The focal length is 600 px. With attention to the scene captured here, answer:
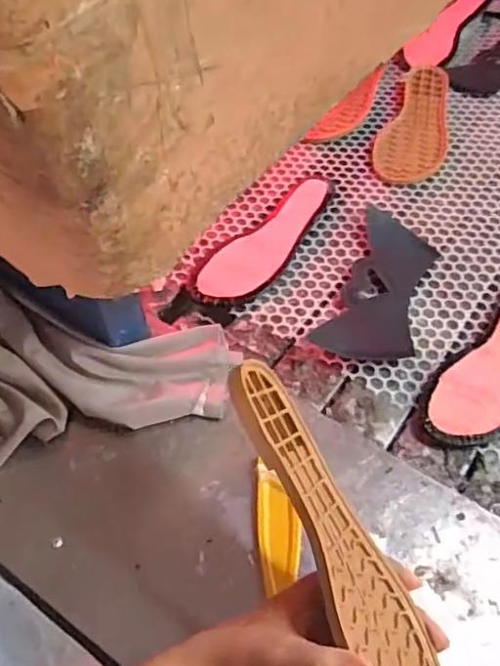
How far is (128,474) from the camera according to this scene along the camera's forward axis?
1.555 feet

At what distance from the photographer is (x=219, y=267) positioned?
2.076 feet

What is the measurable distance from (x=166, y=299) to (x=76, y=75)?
311 mm

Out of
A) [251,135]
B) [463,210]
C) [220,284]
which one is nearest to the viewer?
[251,135]

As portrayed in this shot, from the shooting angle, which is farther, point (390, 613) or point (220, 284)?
point (220, 284)

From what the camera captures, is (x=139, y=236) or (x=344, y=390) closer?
(x=139, y=236)

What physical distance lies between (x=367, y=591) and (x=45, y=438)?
0.906 ft

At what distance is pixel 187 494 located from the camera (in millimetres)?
462

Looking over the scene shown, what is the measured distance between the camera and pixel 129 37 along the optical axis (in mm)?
338

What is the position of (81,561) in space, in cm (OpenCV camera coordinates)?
(-12.2, 16.6, 43.4)

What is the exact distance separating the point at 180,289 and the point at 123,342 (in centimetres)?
12.6

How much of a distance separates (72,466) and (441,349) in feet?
1.149

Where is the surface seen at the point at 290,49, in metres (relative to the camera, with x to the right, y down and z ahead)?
(0.033, -0.228, 0.480)

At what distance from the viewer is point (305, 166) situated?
0.737 m

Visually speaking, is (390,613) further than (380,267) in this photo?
No

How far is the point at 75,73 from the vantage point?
1.050 ft

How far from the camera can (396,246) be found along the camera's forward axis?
0.640 metres

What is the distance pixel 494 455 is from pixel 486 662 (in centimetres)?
16.8

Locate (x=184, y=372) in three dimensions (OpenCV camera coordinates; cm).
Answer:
(-5.6, 3.4, 51.4)

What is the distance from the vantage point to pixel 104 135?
355mm

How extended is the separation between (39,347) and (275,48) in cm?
31.0

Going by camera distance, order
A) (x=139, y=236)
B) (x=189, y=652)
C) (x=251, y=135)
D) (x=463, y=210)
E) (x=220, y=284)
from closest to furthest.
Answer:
(x=189, y=652) < (x=139, y=236) < (x=251, y=135) < (x=220, y=284) < (x=463, y=210)

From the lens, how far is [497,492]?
48.2 centimetres
